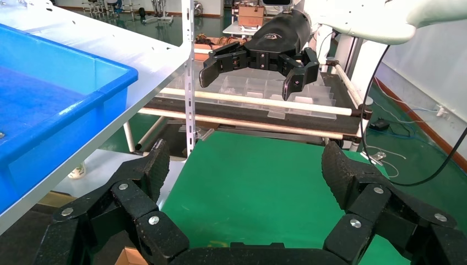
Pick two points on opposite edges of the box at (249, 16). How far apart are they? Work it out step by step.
Real size ≈ 43.3 cm
Opposite edges: (238, 16), (263, 16)
Size in pixels = 263 - 238 = 25 px
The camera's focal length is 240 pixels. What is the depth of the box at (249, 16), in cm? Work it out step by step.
Depth = focal length · real size / size in pixels = 240 · 43.3 / 25 = 415.7 cm
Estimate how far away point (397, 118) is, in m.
2.956
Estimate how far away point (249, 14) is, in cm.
417.2
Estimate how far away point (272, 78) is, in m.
1.355
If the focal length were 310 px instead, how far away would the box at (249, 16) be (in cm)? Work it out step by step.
Depth = focal length · real size / size in pixels = 310 · 43.3 / 25 = 536.9 cm
